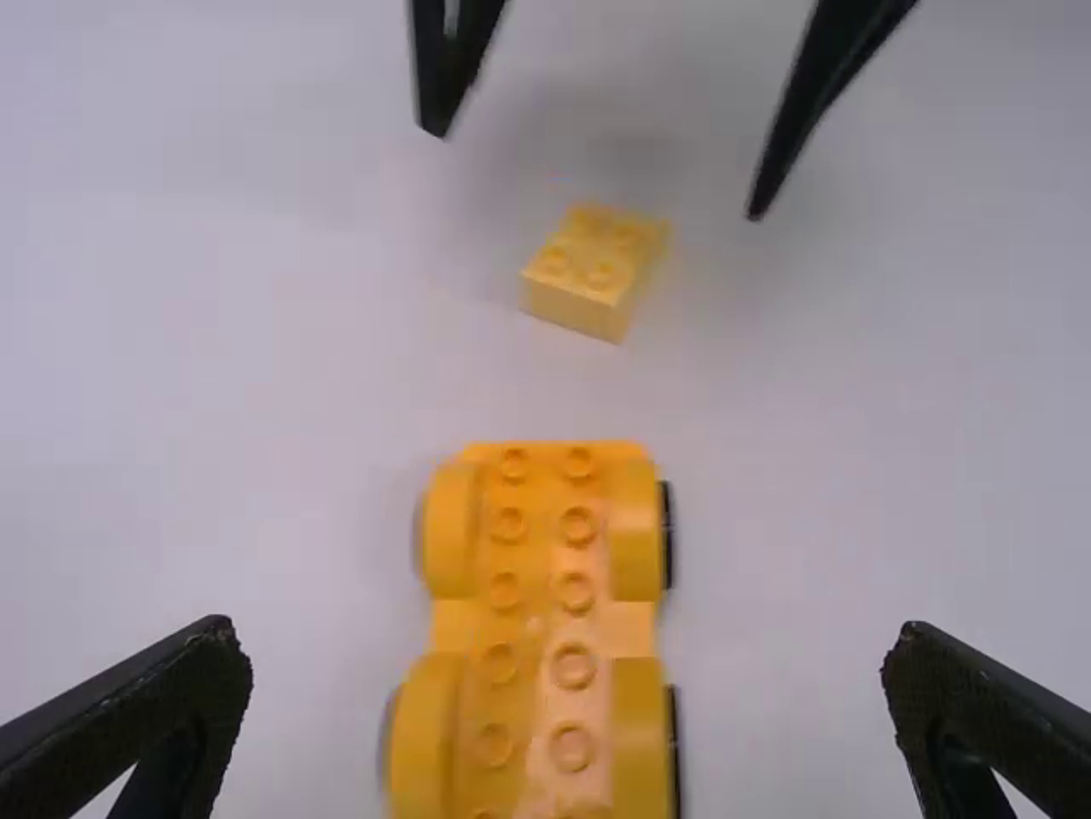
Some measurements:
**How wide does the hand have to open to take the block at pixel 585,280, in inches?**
That'd be about 1.3 inches.

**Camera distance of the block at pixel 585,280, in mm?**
Somewhere near 200 millimetres.

